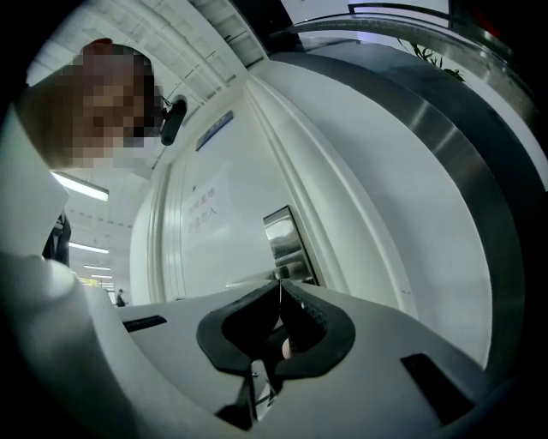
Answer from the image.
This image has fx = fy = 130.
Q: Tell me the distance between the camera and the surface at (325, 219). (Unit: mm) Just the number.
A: 202
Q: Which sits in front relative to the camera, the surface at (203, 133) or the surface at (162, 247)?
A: surface at (162, 247)
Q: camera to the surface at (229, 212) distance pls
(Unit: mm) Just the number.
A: 366
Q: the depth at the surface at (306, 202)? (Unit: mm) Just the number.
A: 228
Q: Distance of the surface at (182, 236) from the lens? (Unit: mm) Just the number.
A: 472
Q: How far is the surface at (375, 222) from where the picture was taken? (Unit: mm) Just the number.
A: 150
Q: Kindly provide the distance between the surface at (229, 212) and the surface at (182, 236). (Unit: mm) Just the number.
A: 287
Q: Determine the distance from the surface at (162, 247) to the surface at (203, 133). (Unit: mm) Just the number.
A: 708
